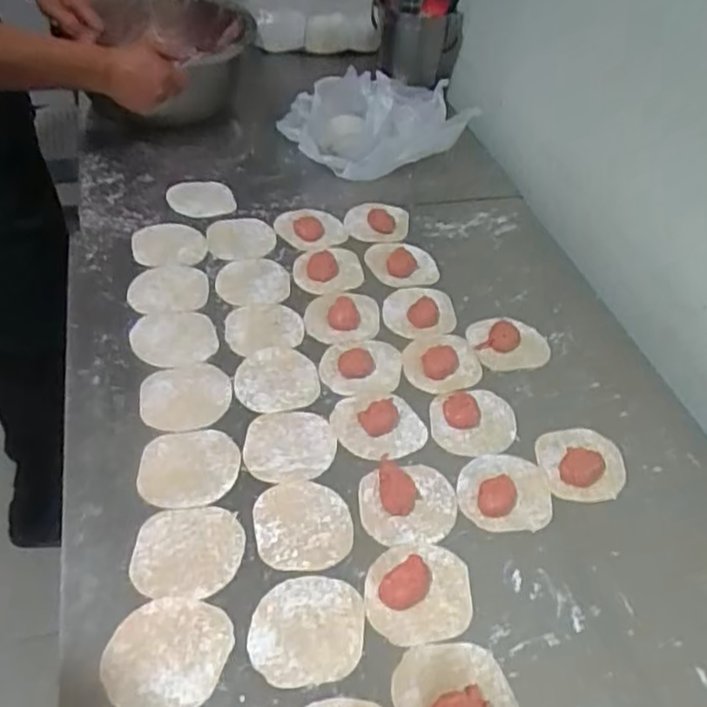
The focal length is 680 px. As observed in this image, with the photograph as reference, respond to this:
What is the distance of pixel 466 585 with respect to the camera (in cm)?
54.3

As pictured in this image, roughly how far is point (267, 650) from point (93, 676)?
12.2cm

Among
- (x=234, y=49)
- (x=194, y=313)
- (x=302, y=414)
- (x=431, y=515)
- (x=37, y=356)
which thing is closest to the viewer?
(x=431, y=515)

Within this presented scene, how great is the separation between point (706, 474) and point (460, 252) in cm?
39.1

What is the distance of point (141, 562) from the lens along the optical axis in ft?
1.769

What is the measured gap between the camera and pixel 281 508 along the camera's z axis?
1.919ft

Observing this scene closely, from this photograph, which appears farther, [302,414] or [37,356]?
[37,356]

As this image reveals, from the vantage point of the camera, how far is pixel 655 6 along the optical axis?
1.087 meters

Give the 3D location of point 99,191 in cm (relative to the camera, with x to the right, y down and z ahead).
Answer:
(-34.8, -22.1, 93.1)

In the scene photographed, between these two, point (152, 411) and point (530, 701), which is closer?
point (530, 701)

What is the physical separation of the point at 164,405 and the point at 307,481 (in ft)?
0.532

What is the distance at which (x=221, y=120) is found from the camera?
1.029 m

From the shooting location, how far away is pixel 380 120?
3.177ft

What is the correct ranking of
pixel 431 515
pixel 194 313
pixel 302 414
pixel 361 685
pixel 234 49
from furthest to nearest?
pixel 234 49 > pixel 194 313 > pixel 302 414 > pixel 431 515 > pixel 361 685

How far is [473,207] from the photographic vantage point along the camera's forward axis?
0.925 metres

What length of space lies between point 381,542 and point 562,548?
0.508ft

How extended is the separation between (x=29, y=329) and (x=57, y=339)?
0.158 feet

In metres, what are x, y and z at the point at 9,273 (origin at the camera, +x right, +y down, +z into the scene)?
(-0.512, -0.118, 1.009)

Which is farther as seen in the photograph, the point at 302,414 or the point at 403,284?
the point at 403,284

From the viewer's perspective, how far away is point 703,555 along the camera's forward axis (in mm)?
586

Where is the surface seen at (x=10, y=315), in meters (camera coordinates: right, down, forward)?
(-0.547, -0.060, 1.085)

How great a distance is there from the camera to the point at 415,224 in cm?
90.7

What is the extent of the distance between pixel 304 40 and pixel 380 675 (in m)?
1.245
